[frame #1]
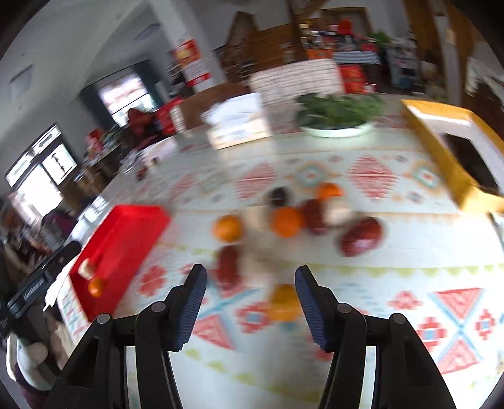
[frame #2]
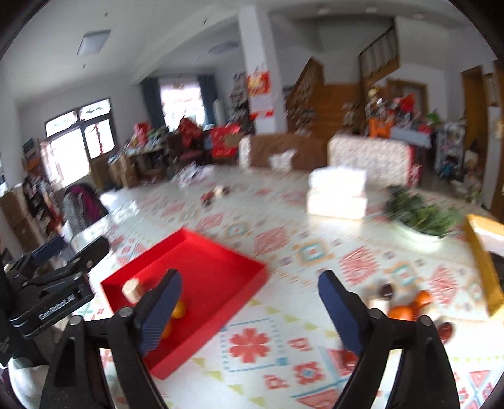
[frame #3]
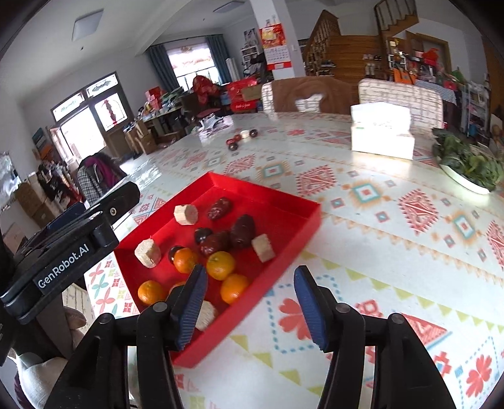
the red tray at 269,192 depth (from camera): 28.2 centimetres
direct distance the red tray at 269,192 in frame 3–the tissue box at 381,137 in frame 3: 26.7 centimetres
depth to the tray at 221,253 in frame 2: 36.2 centimetres
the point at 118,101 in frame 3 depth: 375.5 centimetres
